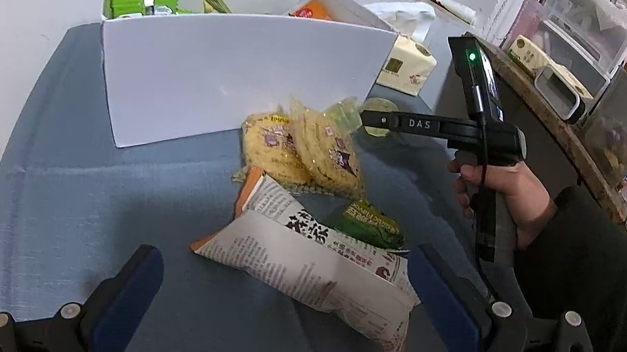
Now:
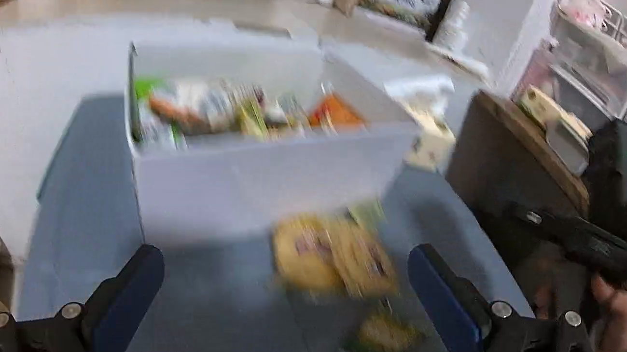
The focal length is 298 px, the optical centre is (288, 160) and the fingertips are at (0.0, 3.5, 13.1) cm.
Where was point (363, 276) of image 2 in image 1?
[329, 164]
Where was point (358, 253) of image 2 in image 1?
[323, 140]
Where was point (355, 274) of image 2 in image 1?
[320, 161]
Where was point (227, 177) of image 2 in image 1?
[193, 52]
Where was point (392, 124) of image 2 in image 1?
[367, 27]
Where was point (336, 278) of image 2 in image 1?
[302, 168]
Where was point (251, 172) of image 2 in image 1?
[222, 50]
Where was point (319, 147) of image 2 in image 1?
[291, 28]
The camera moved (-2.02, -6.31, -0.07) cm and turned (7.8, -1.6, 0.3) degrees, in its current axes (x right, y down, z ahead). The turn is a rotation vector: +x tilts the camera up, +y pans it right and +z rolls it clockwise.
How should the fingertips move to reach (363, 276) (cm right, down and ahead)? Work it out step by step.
Same point in image 1: (329, 164)
Lens distortion: too large to triangulate
Estimated depth ≈ 24.5 cm
Right of the camera ≈ 6.7 cm
Down from the camera ≈ 10.3 cm
From the fingertips = (right, down, depth) - fingertips = (6.7, 10.3, 24.5) - (0.0, 3.5, 13.1) = (6.7, 6.8, 11.4) cm
Between the fingers? no
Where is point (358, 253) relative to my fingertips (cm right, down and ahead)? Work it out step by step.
Same point in image 1: (323, 140)
Lens distortion: too large to triangulate
Estimated depth ≈ 25.9 cm
Right of the camera ≈ 6.4 cm
Down from the camera ≈ 8.6 cm
From the fingertips = (right, down, depth) - fingertips = (6.4, 8.6, 25.9) - (0.0, 3.5, 13.1) = (6.4, 5.1, 12.8) cm
Between the fingers? no
